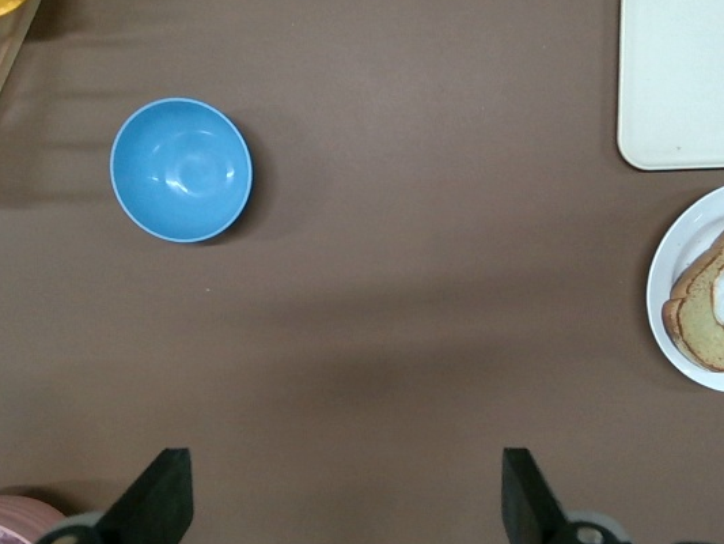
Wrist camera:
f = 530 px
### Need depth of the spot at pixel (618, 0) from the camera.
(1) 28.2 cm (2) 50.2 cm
2

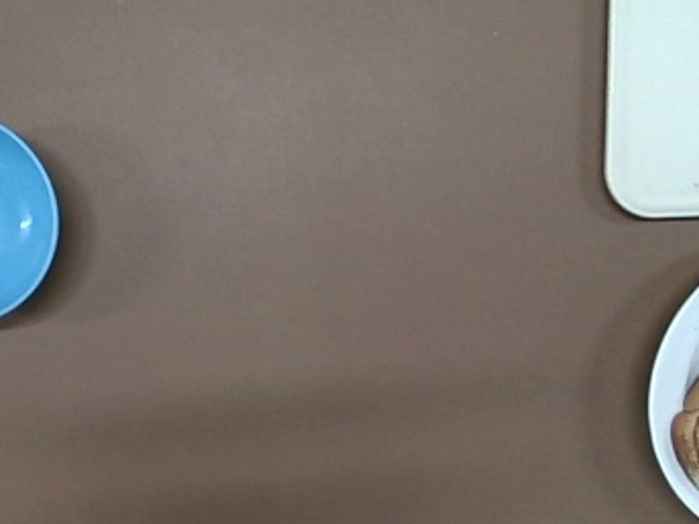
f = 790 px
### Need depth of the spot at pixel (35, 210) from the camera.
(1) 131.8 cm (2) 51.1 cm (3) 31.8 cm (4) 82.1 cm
2

